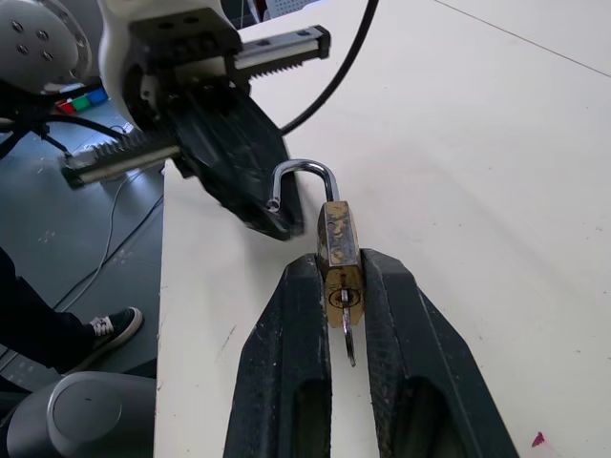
What is the direct line distance between the point at (221, 323) and the brass padlock located at (341, 250), in inches? Looks like 5.3 inches.
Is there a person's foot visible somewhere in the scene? Yes, a foot in a dark shoe is visible at the left.
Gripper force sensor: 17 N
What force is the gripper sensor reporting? The gripper force sensor reports 17 N.
If you measured straight from the key located at (348, 346) to the silvery shackle located at (306, 164) with a ruler, what would you get, in inches? It comes to 2.3 inches.
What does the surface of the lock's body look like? Its brass-coloured surface looks worn, with dark scuffs and blotches.
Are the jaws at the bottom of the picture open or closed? They are closed on the object they are gripping.
What depth would a depth sensor at the camera report for the point at (142, 28), in inches? It's about 5.2 inches away.
How far is the point at (142, 28) to the point at (96, 436), in inches? They're about 12.6 inches apart.
